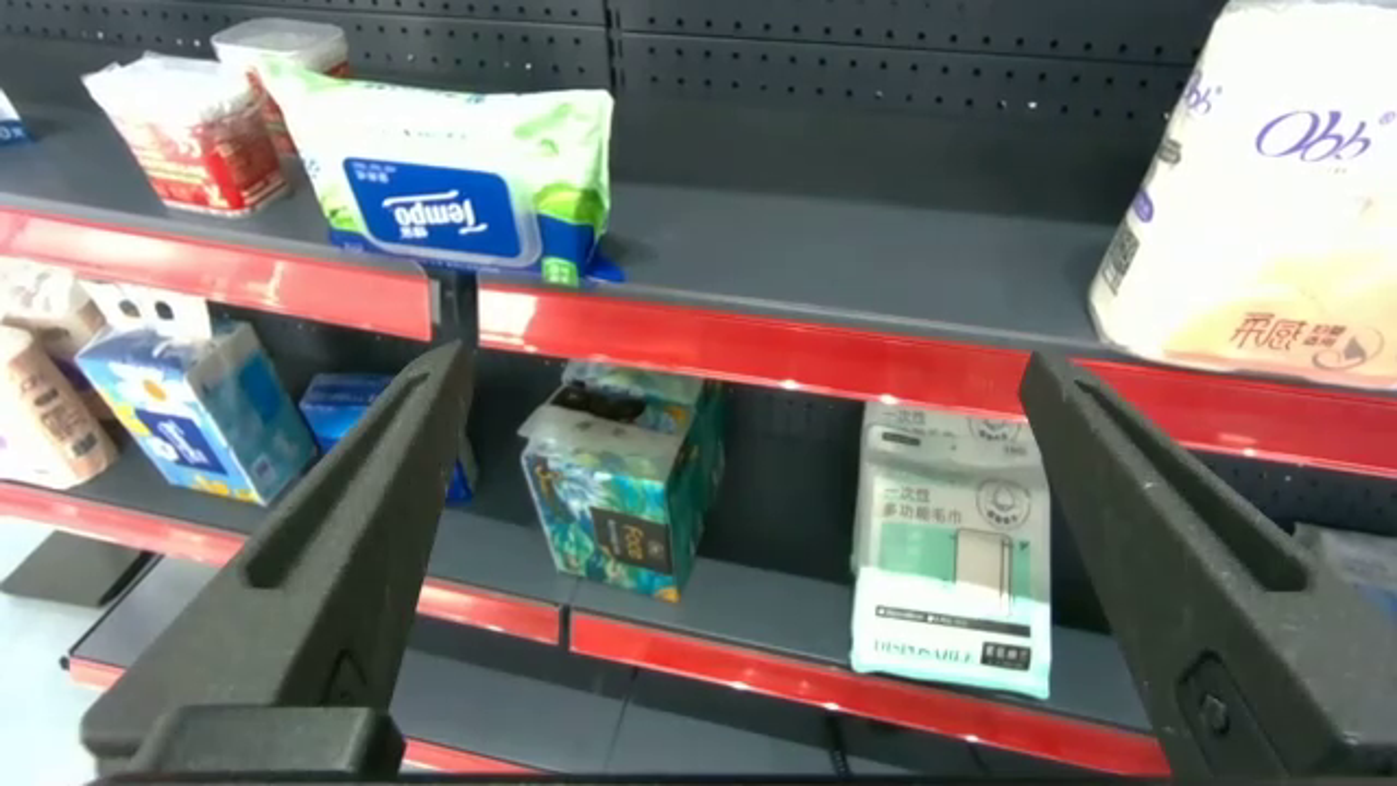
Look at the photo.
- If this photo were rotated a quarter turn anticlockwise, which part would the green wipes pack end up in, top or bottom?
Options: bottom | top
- bottom
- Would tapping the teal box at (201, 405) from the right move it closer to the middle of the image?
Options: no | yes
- no
